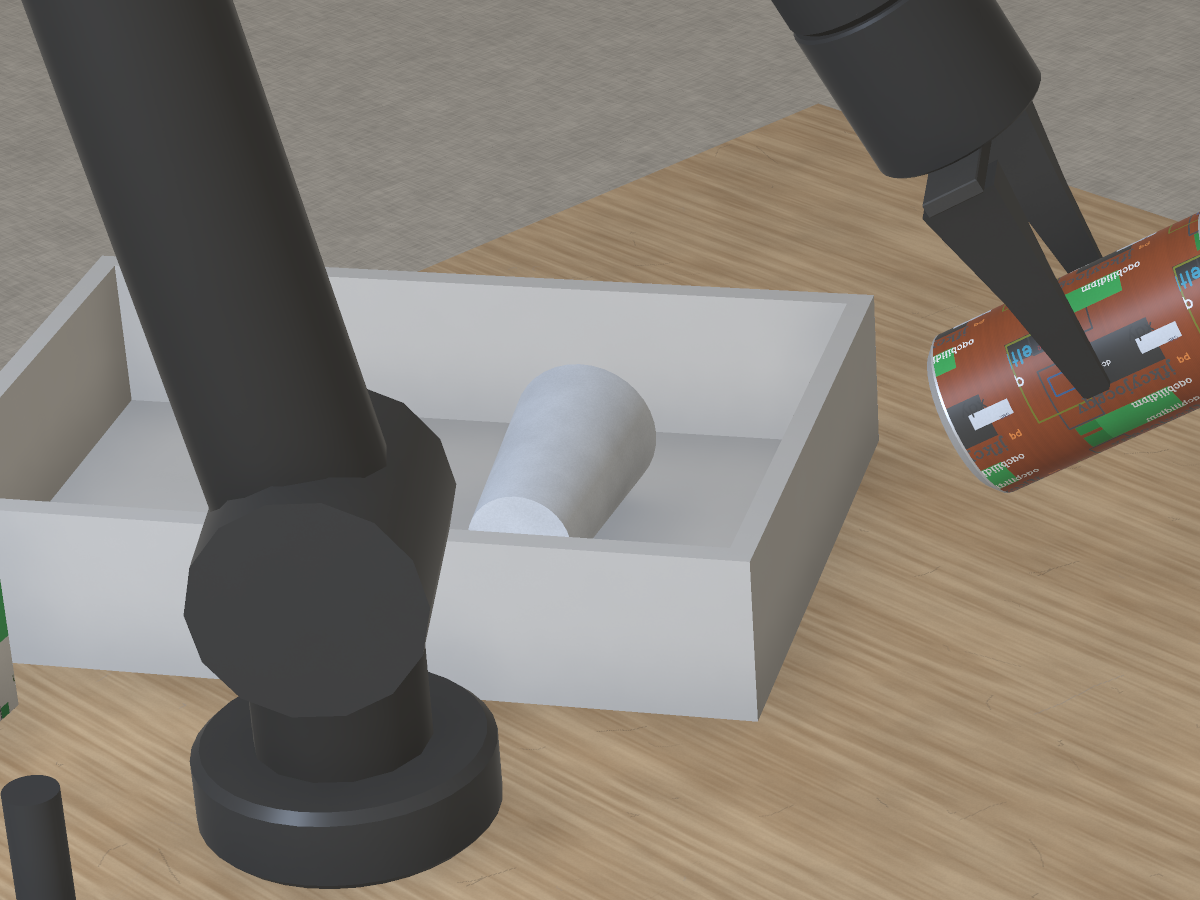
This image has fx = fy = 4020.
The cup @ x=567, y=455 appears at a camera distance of 6 feet.
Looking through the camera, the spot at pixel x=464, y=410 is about 6 feet away.
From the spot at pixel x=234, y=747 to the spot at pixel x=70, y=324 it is 1 foot.
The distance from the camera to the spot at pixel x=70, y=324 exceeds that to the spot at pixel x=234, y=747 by 1 foot.
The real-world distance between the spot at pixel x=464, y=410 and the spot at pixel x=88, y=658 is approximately 1 foot.
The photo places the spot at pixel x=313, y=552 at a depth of 5 feet.
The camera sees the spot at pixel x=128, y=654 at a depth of 6 feet.
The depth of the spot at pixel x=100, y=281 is 6 feet.
